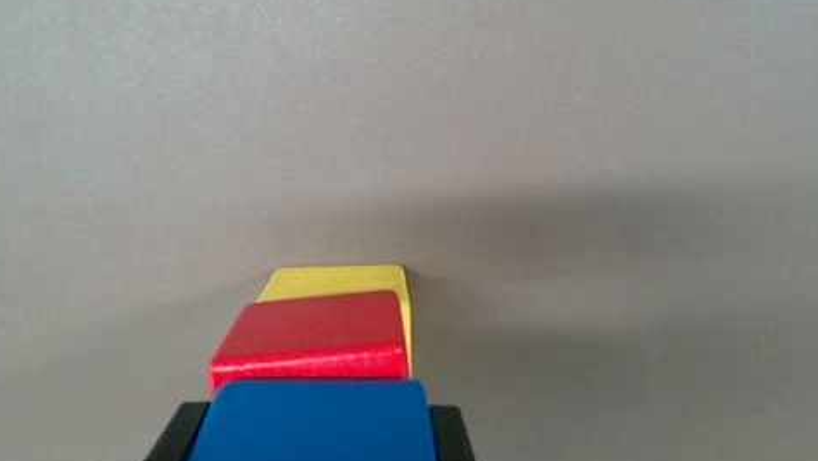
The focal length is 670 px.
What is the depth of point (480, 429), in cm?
26.8
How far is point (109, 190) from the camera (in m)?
0.257
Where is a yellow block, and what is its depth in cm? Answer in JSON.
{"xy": [297, 282], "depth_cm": 24.0}
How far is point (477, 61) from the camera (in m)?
0.246
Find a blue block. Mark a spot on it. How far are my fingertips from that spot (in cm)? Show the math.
Where the fingertips would meet: at (324, 442), depth ~ 16.4 cm
Blue block: at (289, 451), depth ~ 13.0 cm
Ahead = object depth - fingertip depth = 13.0 - 16.4 = -3.4 cm
Right of the fingertips ~ -0.5 cm
Down from the fingertips ~ -1.1 cm
Distance = sqrt(ahead**2 + right**2 + down**2) = sqrt((-3.4)**2 + (-0.5)**2 + (-1.1)**2) = 3.6 cm
